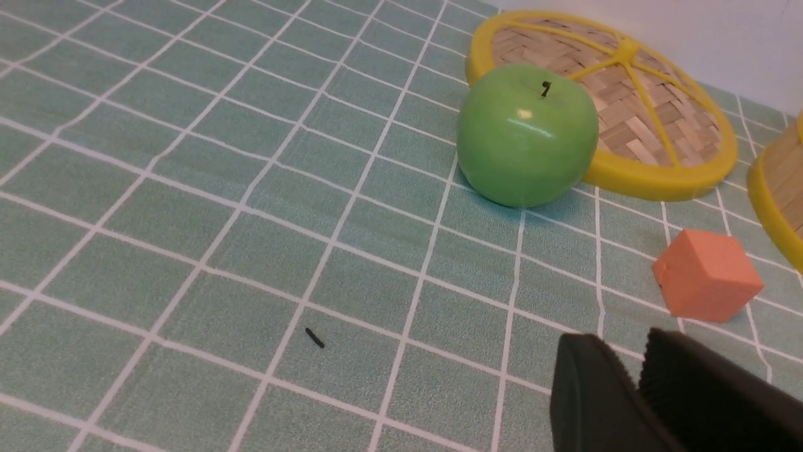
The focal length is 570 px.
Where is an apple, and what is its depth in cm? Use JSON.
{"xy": [527, 134], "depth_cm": 29.0}
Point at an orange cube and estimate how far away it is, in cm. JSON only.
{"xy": [706, 283], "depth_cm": 29.3}
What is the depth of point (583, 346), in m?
0.11
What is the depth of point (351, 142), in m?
0.34
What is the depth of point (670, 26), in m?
0.51
